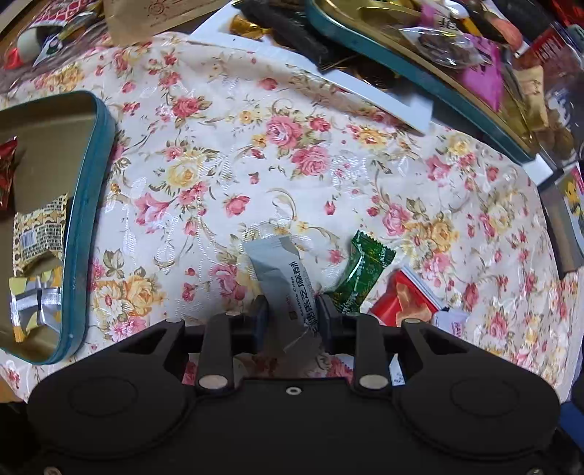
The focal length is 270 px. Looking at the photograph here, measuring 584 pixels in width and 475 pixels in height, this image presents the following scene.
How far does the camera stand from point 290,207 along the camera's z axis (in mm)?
180

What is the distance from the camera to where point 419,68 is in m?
0.170

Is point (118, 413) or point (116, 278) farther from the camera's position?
point (116, 278)

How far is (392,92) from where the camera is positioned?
0.204 meters

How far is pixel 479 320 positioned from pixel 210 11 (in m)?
0.380

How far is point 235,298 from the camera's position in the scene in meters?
0.165

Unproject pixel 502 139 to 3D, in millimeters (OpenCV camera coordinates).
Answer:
(207, -99, 201)

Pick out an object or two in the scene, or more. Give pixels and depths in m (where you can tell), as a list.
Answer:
- red pack [402, 300]: 0.166 m
- grey sachet [283, 281]: 0.155 m
- yellow patterned pack [38, 230]
- teal tin [86, 227]: 0.141 m
- floral cloth [292, 154]: 0.188 m
- green candy [360, 272]: 0.169 m

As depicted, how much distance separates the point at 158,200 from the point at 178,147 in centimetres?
4.2

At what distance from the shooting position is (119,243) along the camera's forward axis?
15.8cm

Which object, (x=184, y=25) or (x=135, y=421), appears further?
(x=184, y=25)

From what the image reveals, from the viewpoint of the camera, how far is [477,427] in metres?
0.037

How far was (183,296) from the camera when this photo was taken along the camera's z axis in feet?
0.524

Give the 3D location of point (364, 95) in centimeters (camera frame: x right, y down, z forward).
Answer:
(5.4, -11.1, 18.8)

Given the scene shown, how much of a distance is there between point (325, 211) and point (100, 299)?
16.9 centimetres

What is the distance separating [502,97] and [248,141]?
26.3cm

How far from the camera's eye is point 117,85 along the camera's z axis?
6.94 inches

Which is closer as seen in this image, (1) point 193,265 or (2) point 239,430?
(2) point 239,430
